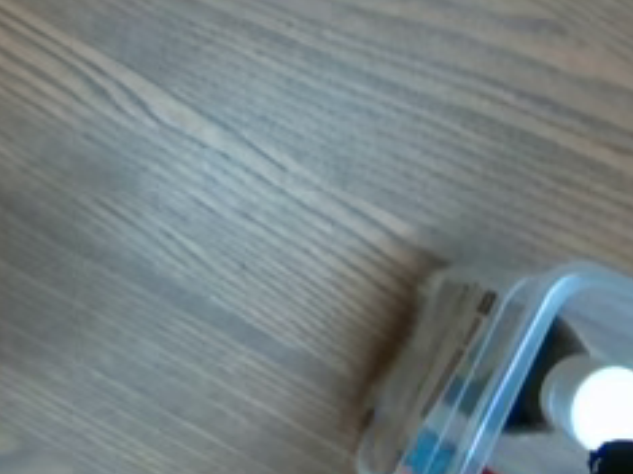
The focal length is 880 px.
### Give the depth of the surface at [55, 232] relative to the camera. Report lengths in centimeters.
I'd say 35.8 centimeters.

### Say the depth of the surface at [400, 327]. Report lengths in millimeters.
Maybe 413 millimeters.

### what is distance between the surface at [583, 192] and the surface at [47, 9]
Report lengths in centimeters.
Just about 26.0 centimeters.

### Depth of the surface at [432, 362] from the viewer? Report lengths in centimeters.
39.4 centimeters.

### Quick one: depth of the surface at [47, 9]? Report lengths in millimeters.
Estimated at 348 millimeters.

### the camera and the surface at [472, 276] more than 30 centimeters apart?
yes

